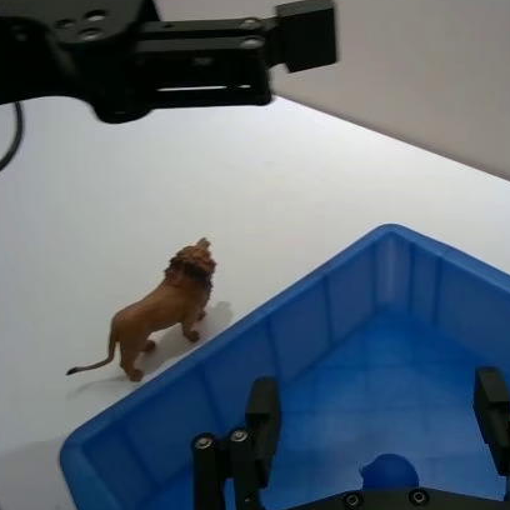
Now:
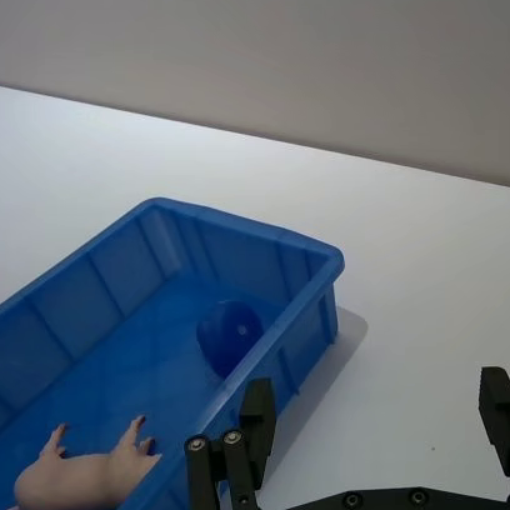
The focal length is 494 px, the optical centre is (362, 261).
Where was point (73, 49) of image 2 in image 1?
hidden
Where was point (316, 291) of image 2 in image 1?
out of view
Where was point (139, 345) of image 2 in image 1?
[349, 382]
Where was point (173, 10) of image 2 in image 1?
[409, 17]
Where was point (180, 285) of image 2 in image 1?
[392, 320]
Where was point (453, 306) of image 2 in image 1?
out of view
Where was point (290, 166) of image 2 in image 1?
[503, 203]
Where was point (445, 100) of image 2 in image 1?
out of view
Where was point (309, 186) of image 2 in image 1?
out of view
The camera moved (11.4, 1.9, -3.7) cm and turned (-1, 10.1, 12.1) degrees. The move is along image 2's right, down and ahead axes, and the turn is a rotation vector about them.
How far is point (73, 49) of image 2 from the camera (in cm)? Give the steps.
Same point in image 1: hidden, so can't triangulate
Estimated depth ≈ 64.2 cm
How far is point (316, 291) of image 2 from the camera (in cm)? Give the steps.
Same point in image 1: out of view, so can't triangulate
Estimated depth ≈ 29.7 cm
